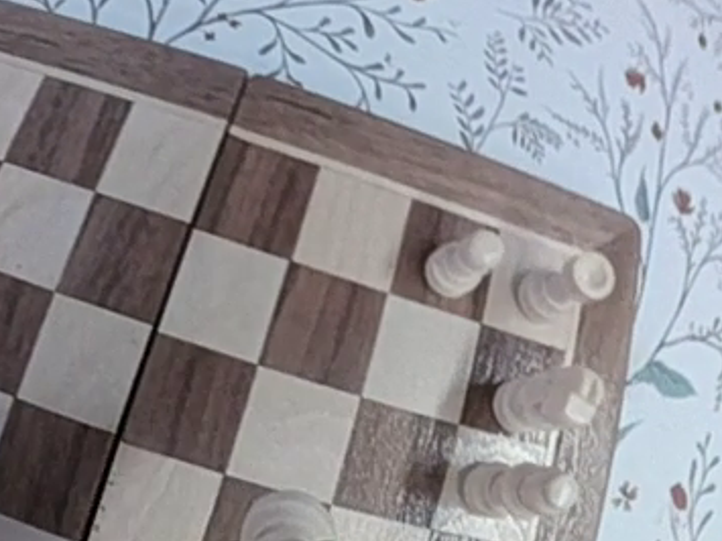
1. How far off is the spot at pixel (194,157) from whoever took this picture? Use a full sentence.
In this image, the depth of the spot at pixel (194,157) is roughly 19.3 centimetres.
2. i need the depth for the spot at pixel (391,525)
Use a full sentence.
Along the camera's viewing axis, the spot at pixel (391,525) is 18.1 centimetres out.
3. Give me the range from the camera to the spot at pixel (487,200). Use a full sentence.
The spot at pixel (487,200) sits 21.5 centimetres from the camera.
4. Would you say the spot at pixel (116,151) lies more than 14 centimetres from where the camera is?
Yes
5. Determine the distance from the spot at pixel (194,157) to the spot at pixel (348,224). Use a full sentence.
Between the spot at pixel (194,157) and the spot at pixel (348,224), the distance is 4.9 centimetres.
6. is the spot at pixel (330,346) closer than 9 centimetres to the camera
No
